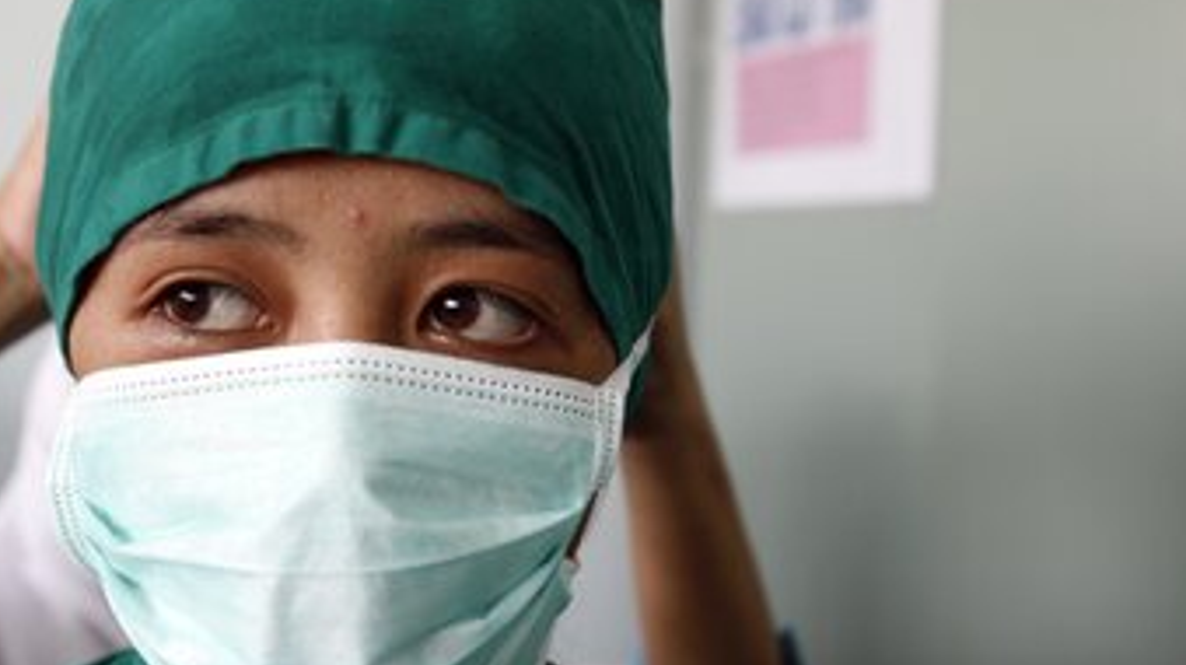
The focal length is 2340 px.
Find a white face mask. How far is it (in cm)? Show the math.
Position in the image: (334, 537)
Edge pixels: (61, 523), (565, 544)
Span in the image = sqrt((565 - 61)^2 + (544 - 523)^2) = 504 px
Real span ≈ 14.8 cm
Distance = focal length * real span / span in the image = 2340 * 14.8 / 504 = 68.7 cm
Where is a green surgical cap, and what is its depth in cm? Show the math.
Position in the image: (369, 40)
Edge pixels: (68, 19), (662, 54)
Span in the image = sqrt((662 - 68)^2 + (54 - 19)^2) = 595 px
Real span ≈ 17.8 cm
Distance = focal length * real span / span in the image = 2340 * 17.8 / 595 = 70.0 cm
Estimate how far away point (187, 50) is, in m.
0.69
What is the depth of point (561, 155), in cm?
69.9
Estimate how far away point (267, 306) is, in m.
0.70
